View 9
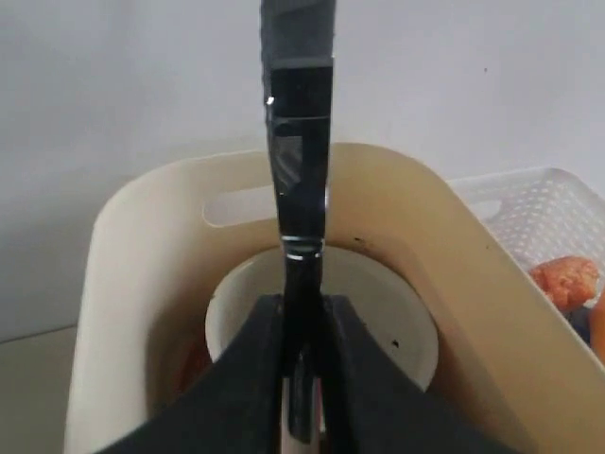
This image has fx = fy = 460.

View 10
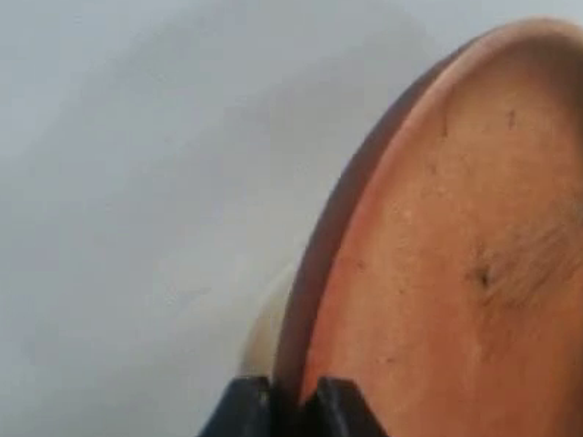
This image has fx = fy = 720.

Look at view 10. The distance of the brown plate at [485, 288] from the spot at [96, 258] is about 107 millimetres.
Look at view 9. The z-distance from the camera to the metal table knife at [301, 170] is 85 millimetres.
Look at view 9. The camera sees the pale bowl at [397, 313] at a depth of 277 millimetres.
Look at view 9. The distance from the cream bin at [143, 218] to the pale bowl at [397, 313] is 154 millimetres.
